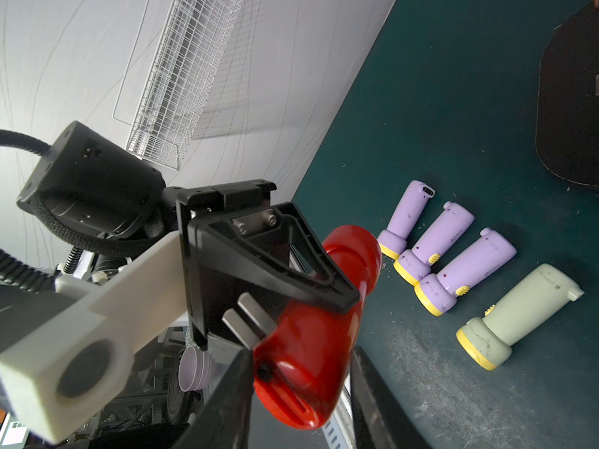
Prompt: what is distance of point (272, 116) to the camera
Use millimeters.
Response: Roughly 620 millimeters.

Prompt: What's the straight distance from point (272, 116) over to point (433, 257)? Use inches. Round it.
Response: Roughly 19 inches.

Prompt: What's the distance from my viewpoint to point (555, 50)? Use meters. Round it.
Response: Roughly 0.31 meters.

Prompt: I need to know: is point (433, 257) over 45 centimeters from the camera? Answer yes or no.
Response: No.

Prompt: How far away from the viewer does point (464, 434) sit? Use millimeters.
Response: Roughly 303 millimeters.

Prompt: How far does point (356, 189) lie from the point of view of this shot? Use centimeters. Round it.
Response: Roughly 54 centimeters.

